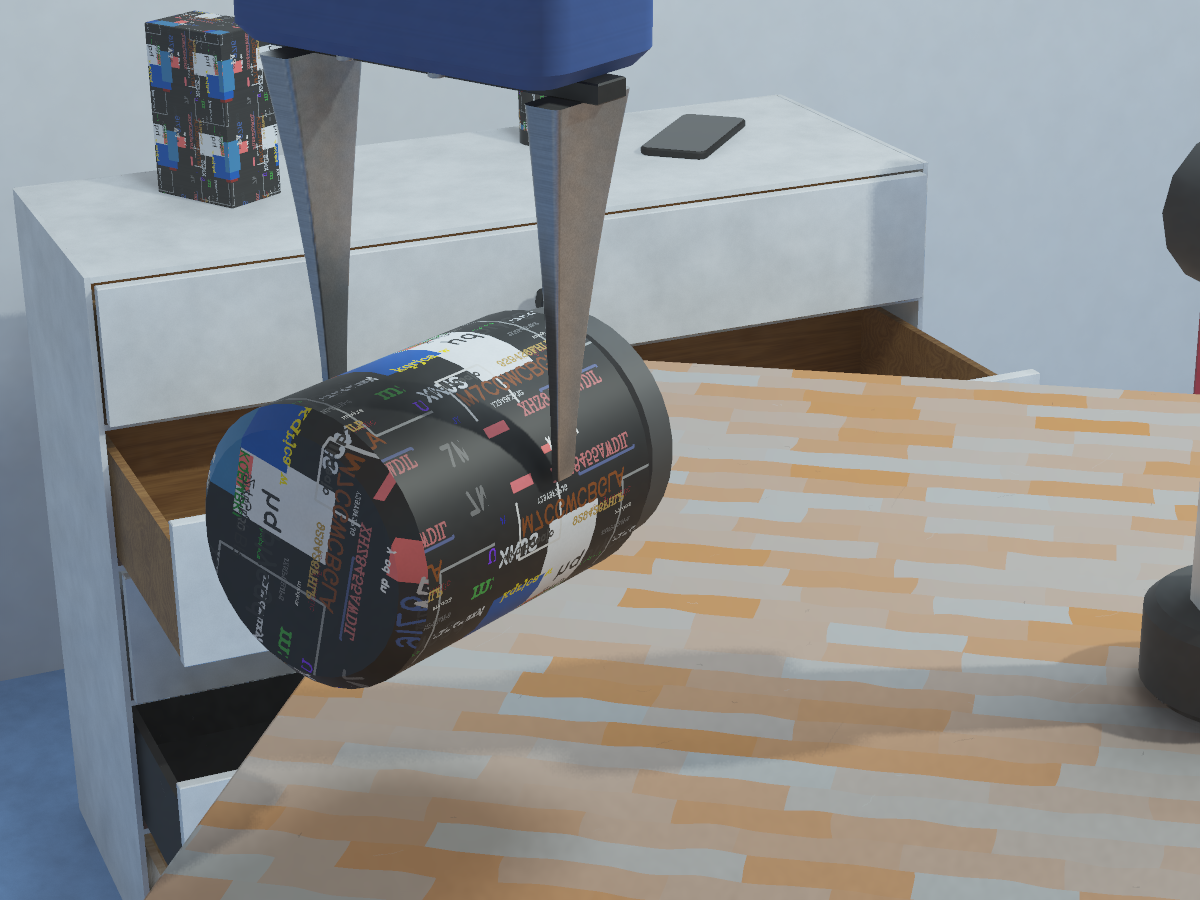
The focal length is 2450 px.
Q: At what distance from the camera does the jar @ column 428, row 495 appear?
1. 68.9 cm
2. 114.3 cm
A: 1
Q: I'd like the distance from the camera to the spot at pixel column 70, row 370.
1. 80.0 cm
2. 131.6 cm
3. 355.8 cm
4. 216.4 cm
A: 4
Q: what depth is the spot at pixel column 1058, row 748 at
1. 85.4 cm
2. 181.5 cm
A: 1
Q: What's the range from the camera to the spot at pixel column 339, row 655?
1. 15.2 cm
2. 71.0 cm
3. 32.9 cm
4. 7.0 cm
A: 2
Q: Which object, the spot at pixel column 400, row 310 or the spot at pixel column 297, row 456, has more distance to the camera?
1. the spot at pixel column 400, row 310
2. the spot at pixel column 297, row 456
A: 1
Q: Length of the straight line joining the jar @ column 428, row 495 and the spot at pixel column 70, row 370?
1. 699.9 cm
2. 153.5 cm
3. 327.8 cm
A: 2
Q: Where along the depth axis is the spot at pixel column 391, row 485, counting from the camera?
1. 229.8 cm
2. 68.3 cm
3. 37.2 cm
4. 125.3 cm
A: 2
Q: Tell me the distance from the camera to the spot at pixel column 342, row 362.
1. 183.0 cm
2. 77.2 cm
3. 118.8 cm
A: 2
